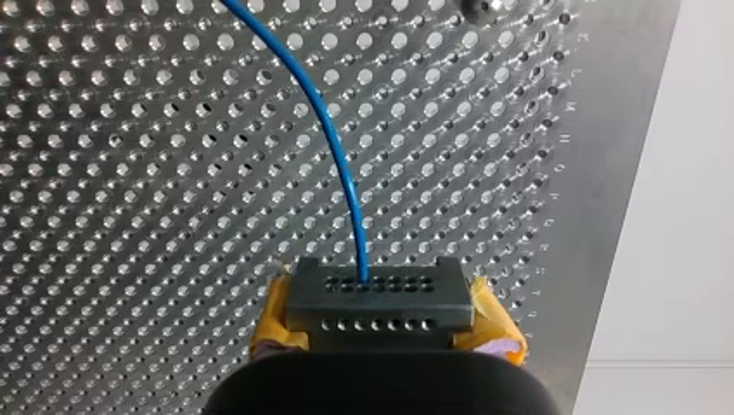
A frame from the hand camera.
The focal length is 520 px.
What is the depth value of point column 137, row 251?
I'd say 37.9 cm.

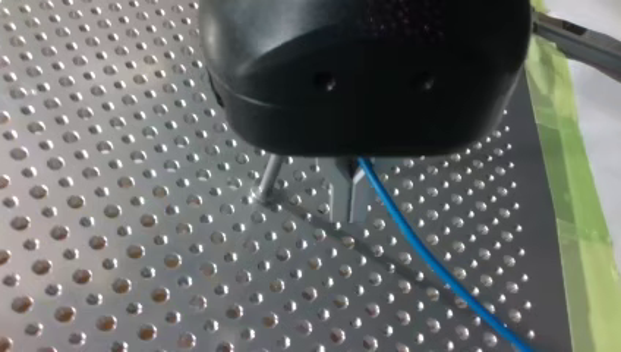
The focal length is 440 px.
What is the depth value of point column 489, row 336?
I'd say 28.2 cm.

